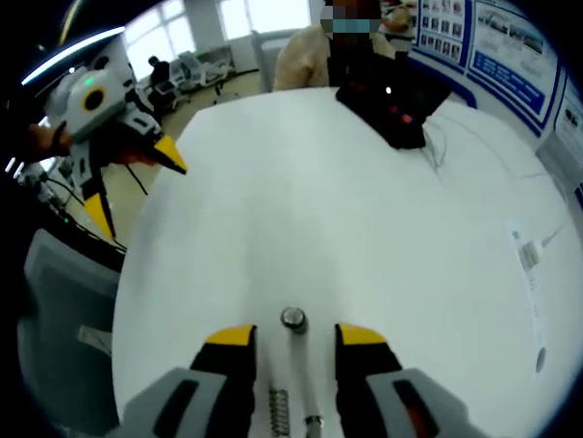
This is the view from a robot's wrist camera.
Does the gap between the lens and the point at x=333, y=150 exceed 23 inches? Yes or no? No.
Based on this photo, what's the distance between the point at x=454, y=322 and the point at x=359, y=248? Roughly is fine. It's about 5 inches.
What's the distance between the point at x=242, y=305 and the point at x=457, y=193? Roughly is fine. I get 12 inches.
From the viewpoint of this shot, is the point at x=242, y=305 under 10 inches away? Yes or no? Yes.
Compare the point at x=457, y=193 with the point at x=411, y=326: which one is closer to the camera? Pretty sure it's the point at x=411, y=326.
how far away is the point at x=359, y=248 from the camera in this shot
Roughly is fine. Roughly 8 inches from the viewpoint.
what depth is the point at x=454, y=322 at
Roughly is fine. 5 inches.
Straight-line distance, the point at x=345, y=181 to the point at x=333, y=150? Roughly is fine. About 3 inches apart.
